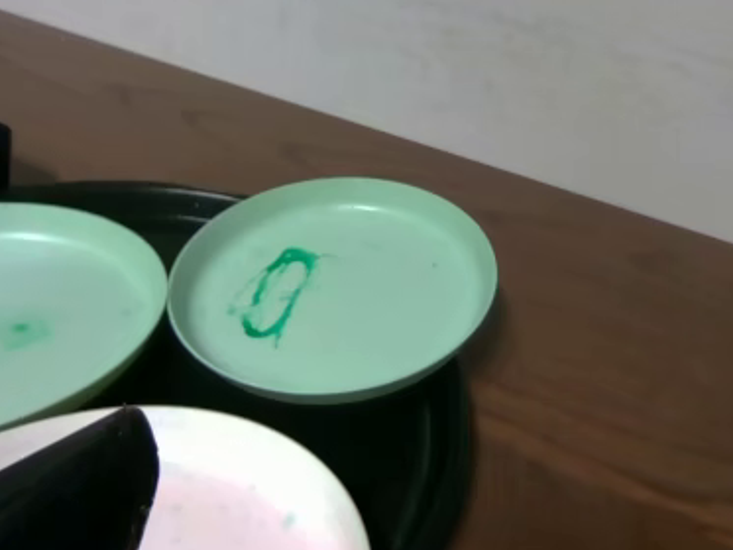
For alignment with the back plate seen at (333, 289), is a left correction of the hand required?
Yes
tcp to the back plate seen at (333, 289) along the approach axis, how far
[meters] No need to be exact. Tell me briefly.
0.26 m from the fingertips.
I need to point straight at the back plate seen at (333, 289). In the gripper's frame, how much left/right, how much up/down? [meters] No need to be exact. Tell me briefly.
It's 0.08 m left and 0.12 m down.
